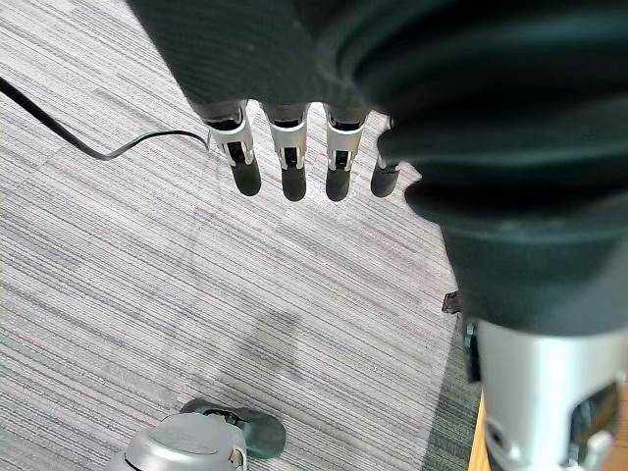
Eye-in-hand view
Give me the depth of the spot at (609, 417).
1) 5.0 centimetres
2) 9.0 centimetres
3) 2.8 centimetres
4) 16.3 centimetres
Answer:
1)
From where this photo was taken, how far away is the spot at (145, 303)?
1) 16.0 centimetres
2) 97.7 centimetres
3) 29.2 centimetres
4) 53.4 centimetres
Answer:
4)
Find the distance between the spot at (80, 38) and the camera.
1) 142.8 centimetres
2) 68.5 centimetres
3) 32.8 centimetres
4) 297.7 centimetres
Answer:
2)
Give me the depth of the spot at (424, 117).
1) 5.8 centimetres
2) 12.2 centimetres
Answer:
1)
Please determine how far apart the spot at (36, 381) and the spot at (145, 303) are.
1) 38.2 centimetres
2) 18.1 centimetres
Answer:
2)
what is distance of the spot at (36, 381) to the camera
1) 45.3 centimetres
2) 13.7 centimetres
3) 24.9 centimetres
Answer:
1)
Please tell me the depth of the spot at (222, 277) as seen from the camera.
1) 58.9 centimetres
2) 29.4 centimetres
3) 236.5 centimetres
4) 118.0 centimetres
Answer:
1)
